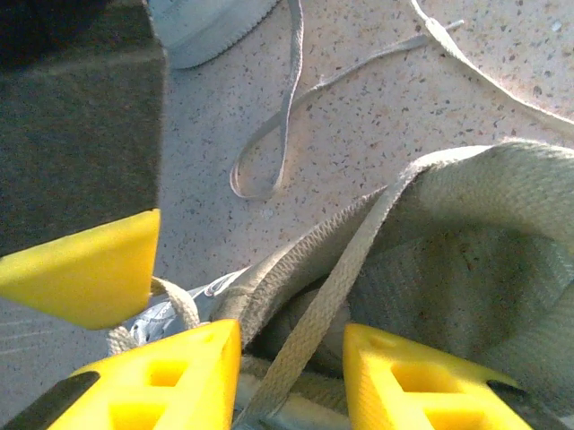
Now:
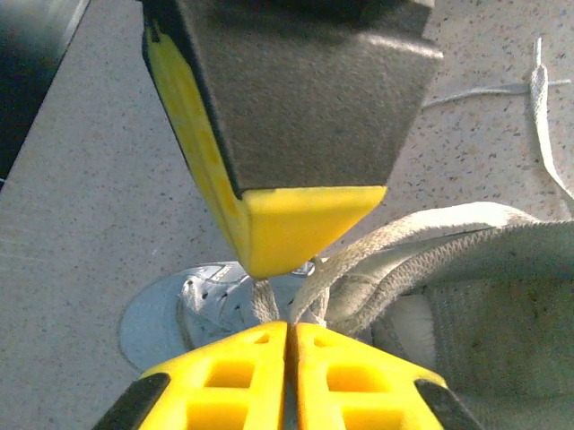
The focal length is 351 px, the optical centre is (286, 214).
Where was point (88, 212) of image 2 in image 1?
hidden
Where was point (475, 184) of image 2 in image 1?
[396, 144]
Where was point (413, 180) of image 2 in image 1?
[338, 158]
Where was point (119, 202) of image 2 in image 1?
hidden
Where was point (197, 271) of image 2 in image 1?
[145, 313]
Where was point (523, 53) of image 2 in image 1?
out of view
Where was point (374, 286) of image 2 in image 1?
[249, 296]
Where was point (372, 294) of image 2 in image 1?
[248, 305]
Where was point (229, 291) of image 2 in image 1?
[165, 327]
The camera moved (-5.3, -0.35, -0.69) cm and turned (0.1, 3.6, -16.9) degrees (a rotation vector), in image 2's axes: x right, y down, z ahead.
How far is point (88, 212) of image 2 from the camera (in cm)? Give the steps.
Match in image 1: hidden, so can't triangulate
Estimated depth ~ 34.4 cm
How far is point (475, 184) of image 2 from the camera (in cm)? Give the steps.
Match in image 1: (396, 144)
Lens distortion: small
Corrected for the turn = (396, 144) rotated by (-0.1, -3.6, 16.9) degrees = (388, 177)
Disparity in x = 388 - 475 = -87 px
Pixels from centre = 388 - 286 = 102 px
Depth = (focal length * move right - pixels from centre * move ahead) / disparity = (351 * (-5.3) - 102 * (-0.69)) / (-87) = (-1860.3 - (-70.38)) / (-87) = -1789.92 / (-87) = 20.6 cm
